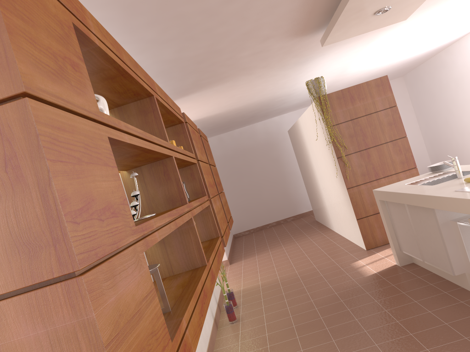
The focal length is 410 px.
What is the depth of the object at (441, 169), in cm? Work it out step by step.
Opposite edges: (428, 168), (453, 168)
Physical size ≈ 24.6 cm
Size in the image = 453 - 428 = 25 px
Depth = focal length × physical size / size in the image = 410 × 24.6 / 25 = 403.4 cm
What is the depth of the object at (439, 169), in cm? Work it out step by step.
Opposite edges: (429, 171), (450, 167)
Physical size ≈ 20.9 cm
Size in the image = √((450 - 429)² + (171 - 167)²) = 21 px
Depth = focal length × physical size / size in the image = 410 × 20.9 / 21 = 408.0 cm
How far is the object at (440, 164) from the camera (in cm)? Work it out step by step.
Opposite edges: (427, 166), (452, 165)
Physical size ≈ 24.3 cm
Size in the image = √((452 - 427)² + (166 - 165)²) = 25 px
Depth = focal length × physical size / size in the image = 410 × 24.3 / 25 = 398.5 cm
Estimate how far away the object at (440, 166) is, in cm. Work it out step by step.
Opposite edges: (429, 171), (450, 166)
Physical size ≈ 21.0 cm
Size in the image = √((450 - 429)² + (171 - 166)²) = 22 px
Depth = focal length × physical size / size in the image = 410 × 21.0 / 22 = 391.4 cm
